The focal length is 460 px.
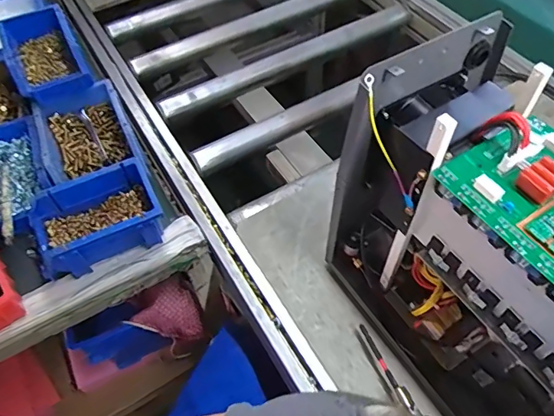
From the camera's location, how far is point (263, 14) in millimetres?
1002

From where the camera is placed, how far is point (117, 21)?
1.001 m

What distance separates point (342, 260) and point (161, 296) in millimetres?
298

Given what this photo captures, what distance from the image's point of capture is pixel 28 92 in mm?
673

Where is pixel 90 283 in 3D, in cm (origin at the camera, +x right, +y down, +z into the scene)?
(-23.9, 9.7, 58.7)

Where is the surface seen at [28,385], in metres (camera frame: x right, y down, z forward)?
(-0.492, 0.351, 0.907)

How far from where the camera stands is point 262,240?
0.652m

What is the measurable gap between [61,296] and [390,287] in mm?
419

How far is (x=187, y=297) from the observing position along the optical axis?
0.747 metres

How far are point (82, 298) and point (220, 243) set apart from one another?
19.1cm

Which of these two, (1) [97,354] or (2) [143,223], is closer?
(2) [143,223]

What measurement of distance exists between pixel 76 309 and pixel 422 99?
47.7 cm

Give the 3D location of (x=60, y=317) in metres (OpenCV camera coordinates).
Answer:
(-0.269, 0.137, 0.570)

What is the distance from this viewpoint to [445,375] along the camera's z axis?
0.537m

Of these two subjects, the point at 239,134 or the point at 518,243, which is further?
the point at 239,134

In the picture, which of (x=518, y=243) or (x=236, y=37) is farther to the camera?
(x=236, y=37)

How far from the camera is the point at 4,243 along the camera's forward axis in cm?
61.6

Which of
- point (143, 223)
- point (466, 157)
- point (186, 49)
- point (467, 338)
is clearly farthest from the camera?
point (186, 49)

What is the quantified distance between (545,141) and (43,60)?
0.718 meters

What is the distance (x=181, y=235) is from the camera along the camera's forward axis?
0.627m

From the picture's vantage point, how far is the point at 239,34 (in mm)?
987

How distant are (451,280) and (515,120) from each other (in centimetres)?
16.4

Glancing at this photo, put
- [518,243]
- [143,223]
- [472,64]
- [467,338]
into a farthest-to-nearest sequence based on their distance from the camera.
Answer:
[143,223] > [467,338] > [472,64] > [518,243]
